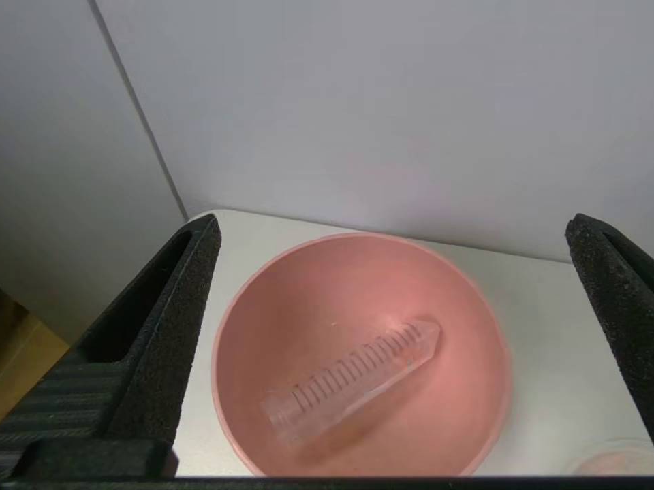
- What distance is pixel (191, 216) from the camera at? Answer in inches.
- 16.1 inches
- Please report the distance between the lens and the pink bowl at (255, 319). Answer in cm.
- 25.6 centimetres
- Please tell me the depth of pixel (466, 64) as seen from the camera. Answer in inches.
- 9.2 inches
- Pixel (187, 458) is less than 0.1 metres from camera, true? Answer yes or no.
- no
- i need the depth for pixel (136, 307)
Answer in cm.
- 8.8 centimetres
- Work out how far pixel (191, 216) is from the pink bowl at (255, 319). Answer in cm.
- 18.7 centimetres
